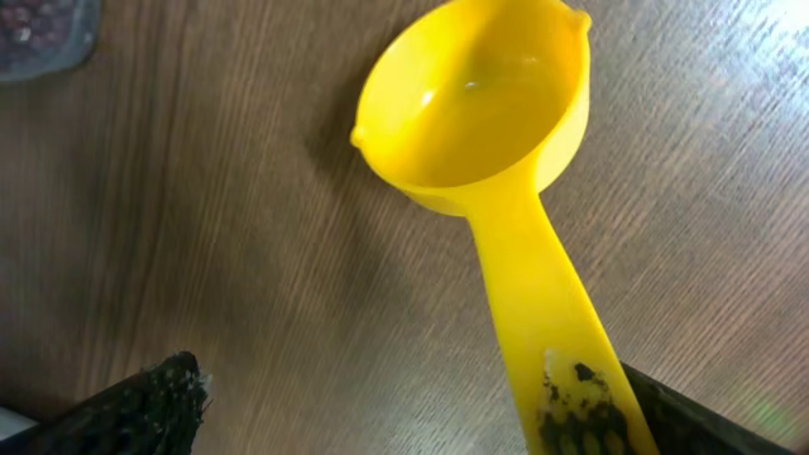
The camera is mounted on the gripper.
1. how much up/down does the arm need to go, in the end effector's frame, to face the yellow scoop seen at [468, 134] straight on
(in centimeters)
Move 4.1 centimeters up.
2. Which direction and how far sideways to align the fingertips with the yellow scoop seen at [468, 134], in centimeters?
2.3 centimeters to the right or so.
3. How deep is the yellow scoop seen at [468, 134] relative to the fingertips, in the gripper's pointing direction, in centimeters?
7.3 centimeters from the fingertips.
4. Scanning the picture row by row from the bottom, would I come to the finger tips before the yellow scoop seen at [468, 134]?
Yes.
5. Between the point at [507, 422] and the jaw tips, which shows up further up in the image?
In the image, the jaw tips appear further up.
